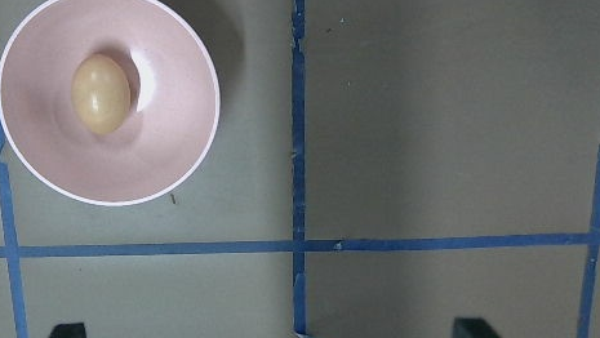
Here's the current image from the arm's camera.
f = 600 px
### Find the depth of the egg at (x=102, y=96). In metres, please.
Roughly 0.426 m from the viewpoint.

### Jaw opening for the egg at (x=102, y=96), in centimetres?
It measures about 4.9 cm.

